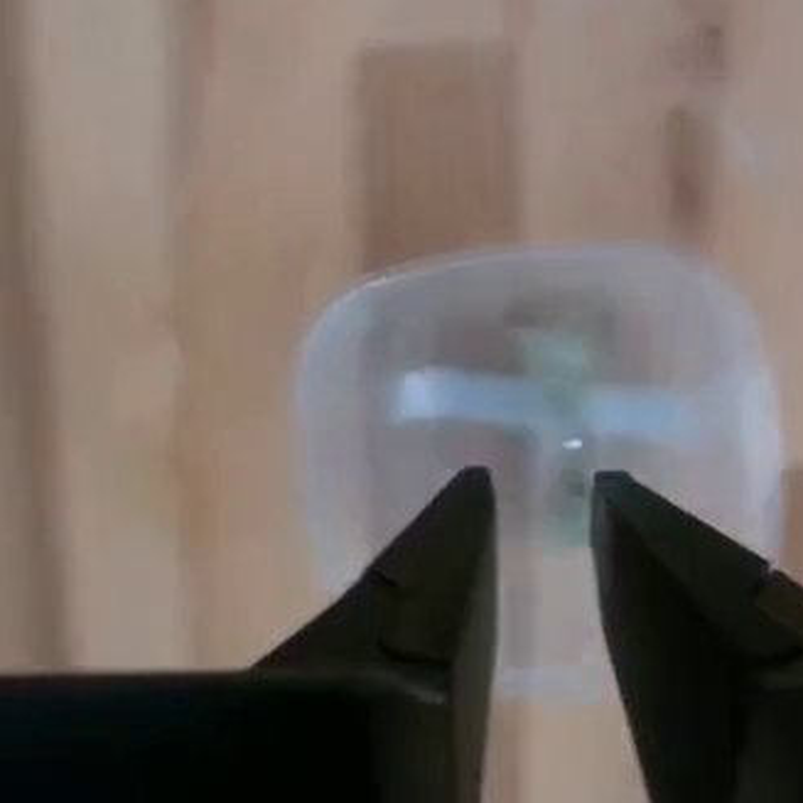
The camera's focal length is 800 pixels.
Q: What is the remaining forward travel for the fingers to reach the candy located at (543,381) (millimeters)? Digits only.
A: 93
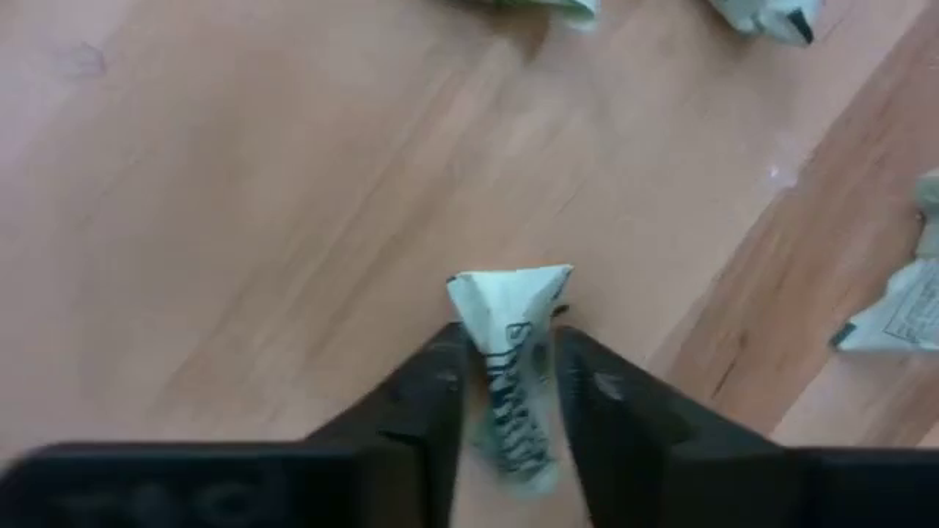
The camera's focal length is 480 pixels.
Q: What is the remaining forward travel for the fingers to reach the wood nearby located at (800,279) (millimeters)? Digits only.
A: 16
